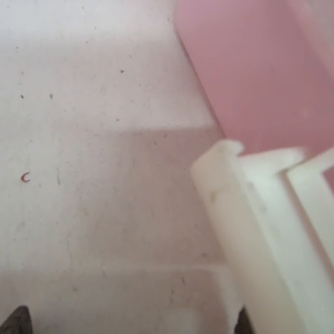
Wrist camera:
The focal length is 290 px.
Q: From this vantage point, how far off is the spot at (48, 127) (inches)? Number only.
A: 5
Q: From the camera, how far is the spot at (118, 231) (inches)? Number only.
A: 4
Q: Find the distance between the spot at (57, 224) and the camera. Give it in inches. Number only.
A: 4
Q: Using depth, how far is the spot at (48, 127) from the spot at (307, 203) (inches)? Number only.
A: 4
Q: What's the distance to the spot at (7, 215) from the camera position (inches)? Number only.
A: 4
Q: From the spot at (57, 224), how far is the spot at (118, 231) (inches)? Number only.
A: 1
